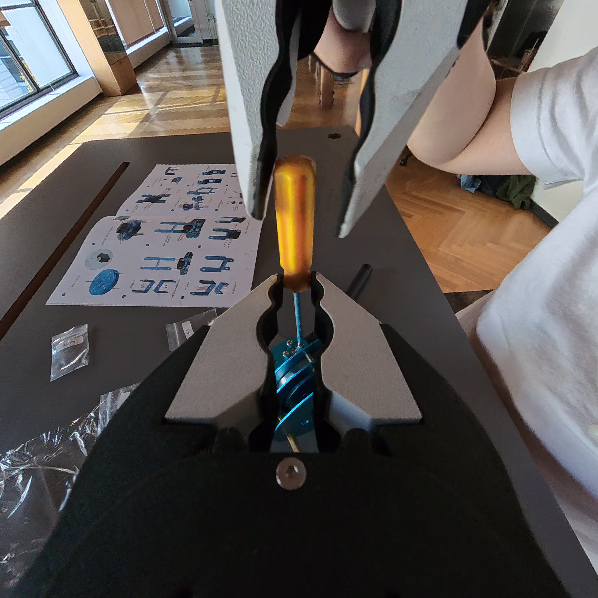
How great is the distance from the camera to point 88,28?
4.106 m

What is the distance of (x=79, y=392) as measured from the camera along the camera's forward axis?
27.4 cm

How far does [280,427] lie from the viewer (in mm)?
177

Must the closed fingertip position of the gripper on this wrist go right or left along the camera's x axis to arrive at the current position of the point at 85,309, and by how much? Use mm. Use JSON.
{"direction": "left", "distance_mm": 291}

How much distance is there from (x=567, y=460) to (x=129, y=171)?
85.8cm

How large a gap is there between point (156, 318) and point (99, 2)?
23.912ft

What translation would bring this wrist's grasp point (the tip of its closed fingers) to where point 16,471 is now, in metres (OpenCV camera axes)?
(-0.256, 0.171, 0.075)

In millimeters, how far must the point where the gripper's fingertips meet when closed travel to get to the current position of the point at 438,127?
260

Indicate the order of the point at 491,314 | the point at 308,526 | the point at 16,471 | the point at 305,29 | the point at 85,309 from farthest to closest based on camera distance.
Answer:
the point at 85,309
the point at 491,314
the point at 16,471
the point at 305,29
the point at 308,526

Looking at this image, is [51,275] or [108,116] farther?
[108,116]

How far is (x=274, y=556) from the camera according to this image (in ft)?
0.132

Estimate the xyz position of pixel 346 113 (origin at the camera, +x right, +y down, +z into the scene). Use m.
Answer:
(0.741, -2.875, 3.890)

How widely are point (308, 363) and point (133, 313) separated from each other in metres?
0.281

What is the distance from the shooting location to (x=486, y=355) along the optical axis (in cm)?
30.0

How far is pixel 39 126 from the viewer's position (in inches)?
134.72

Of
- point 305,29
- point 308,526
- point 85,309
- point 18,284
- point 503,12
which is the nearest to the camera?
point 308,526

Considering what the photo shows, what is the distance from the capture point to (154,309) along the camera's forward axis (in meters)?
0.341

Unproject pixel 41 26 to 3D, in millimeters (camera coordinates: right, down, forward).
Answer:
(-4051, -4292, 3953)

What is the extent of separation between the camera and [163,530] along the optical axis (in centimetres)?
4.3

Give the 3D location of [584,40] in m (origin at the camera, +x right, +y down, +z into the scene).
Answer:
(1.984, -1.800, 1.746)

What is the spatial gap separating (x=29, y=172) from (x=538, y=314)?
4605 mm

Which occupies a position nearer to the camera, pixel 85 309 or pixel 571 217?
pixel 571 217

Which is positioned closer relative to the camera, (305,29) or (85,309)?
(305,29)

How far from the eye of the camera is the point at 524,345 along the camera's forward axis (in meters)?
0.257

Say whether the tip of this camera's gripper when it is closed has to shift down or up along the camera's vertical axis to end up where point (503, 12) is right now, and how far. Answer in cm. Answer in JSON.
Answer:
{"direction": "up", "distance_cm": 402.6}

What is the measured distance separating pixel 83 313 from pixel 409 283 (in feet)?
1.477

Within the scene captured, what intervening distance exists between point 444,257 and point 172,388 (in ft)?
7.195
